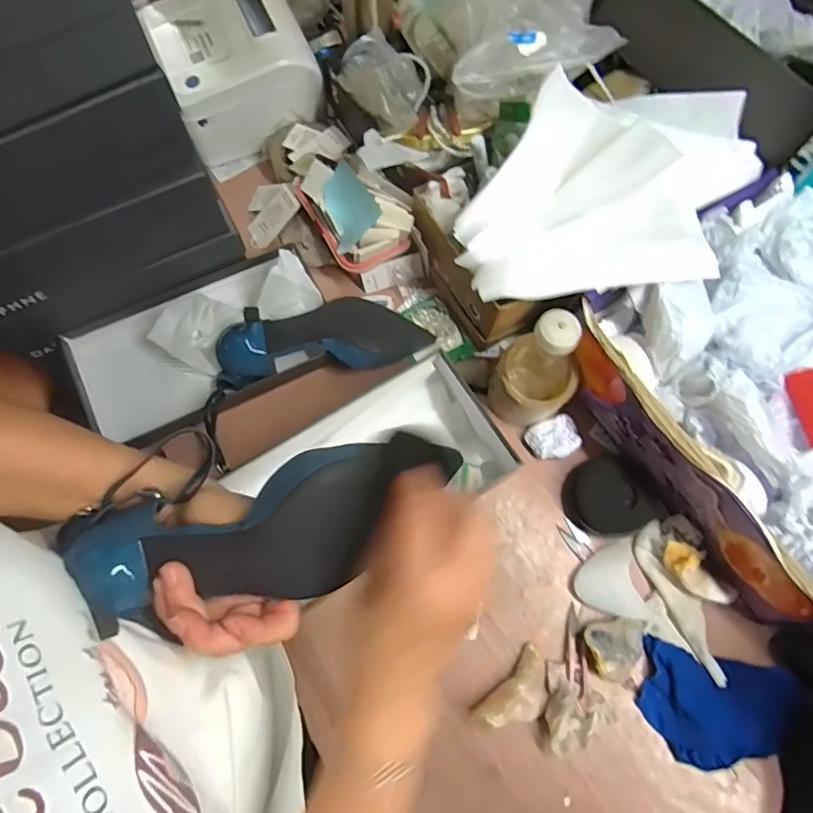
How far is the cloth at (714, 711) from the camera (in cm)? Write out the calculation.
Edges: (636, 693), (788, 730)
Actual size ≈ 16.1 cm
Size in pixels = √((788 - 636)² + (730 - 693)²) = 156 px
Focal length ≈ 540 px
Distance from the camera = focal length × actual size / size in pixels = 540 × 16.1 / 156 = 55.7 cm
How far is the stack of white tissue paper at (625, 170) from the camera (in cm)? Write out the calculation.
Edges: (489, 182), (755, 180)
Actual size ≈ 28.1 cm
Size in pixels = √((755 - 489)² + (182 - 180)²) = 266 px
Distance from the camera = focal length × actual size / size in pixels = 540 × 28.1 / 266 = 57.0 cm
